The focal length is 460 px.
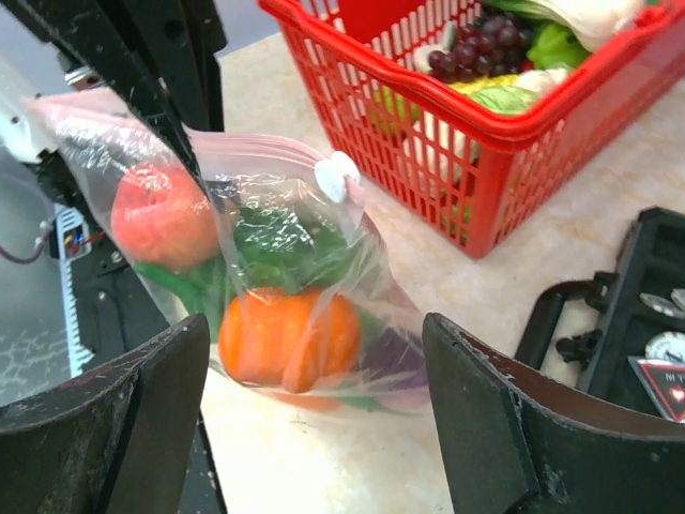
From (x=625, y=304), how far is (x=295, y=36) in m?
0.394

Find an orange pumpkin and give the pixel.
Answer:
(286,337)

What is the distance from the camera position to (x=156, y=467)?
100mm

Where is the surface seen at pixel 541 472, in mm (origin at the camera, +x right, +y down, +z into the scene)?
(30, 33, 71)

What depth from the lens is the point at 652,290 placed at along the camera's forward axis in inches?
17.00

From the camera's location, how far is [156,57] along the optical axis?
17.3 centimetres

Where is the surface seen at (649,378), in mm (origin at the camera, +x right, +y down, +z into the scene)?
(253, 101, 387)

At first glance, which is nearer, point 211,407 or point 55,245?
point 211,407

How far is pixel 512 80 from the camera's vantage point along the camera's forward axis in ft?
1.704

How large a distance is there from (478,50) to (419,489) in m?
0.460

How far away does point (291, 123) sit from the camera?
674 millimetres

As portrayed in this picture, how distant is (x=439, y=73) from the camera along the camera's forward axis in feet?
1.786

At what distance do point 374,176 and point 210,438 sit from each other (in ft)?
1.142

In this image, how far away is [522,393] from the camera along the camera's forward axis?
8.8cm

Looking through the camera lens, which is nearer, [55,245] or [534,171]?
[534,171]

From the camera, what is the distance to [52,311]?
0.563m

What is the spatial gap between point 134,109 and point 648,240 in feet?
1.494

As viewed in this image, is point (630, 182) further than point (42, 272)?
No

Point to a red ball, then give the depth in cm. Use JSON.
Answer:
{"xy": [161, 214], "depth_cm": 24.4}
